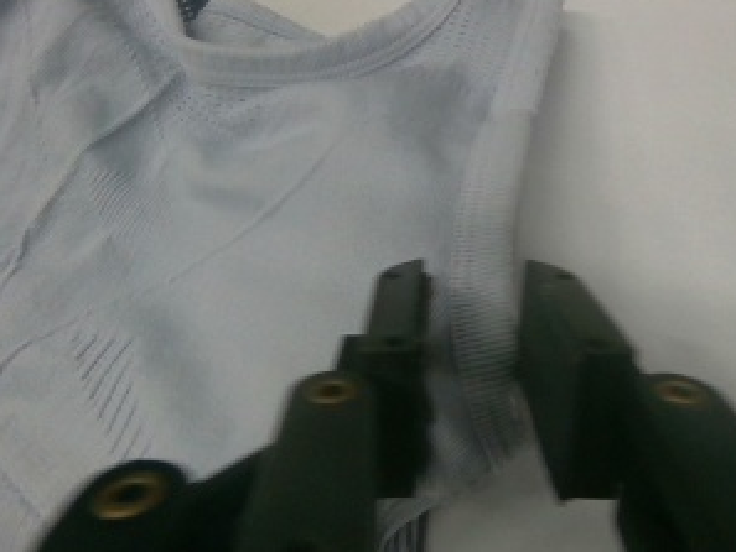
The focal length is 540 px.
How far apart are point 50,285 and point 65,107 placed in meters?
0.08

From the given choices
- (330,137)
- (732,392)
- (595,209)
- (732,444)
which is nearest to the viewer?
(732,444)

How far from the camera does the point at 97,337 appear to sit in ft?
0.70

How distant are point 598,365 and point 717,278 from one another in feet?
0.35

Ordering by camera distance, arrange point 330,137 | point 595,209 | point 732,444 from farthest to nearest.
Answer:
point 330,137 → point 595,209 → point 732,444

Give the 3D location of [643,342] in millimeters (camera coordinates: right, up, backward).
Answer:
(81, -20, -150)

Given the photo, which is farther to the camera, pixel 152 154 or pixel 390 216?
pixel 152 154

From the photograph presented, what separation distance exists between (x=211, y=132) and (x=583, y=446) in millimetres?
193

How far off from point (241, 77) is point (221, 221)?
0.189 feet

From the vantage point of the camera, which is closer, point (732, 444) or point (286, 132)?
point (732, 444)

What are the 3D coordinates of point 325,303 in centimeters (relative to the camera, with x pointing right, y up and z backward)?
(-1.4, -0.9, -18.7)

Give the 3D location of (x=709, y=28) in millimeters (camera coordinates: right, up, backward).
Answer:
(136, 99, -201)

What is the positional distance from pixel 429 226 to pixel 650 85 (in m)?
0.10

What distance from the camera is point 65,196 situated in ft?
0.77

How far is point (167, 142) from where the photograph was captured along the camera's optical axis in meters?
0.23

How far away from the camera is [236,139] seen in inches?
8.60

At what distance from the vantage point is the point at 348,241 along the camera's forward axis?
0.19 m

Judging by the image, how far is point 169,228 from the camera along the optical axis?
220 millimetres

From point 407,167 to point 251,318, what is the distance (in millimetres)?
77

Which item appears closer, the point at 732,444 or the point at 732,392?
the point at 732,444

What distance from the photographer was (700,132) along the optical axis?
17.9cm

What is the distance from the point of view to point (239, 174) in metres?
0.21

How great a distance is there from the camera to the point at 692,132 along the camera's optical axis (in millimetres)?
180
